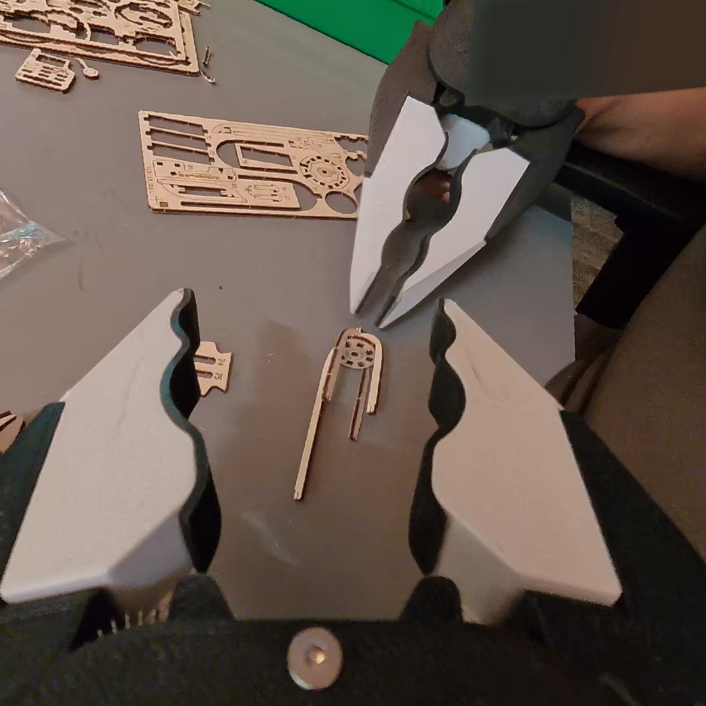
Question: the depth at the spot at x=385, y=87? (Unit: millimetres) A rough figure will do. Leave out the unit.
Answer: 210

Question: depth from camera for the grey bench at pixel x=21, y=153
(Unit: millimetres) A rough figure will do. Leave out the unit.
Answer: 234

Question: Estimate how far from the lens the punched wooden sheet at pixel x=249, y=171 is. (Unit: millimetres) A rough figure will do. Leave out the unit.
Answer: 285

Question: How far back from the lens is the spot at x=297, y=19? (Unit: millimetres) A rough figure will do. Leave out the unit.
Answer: 427

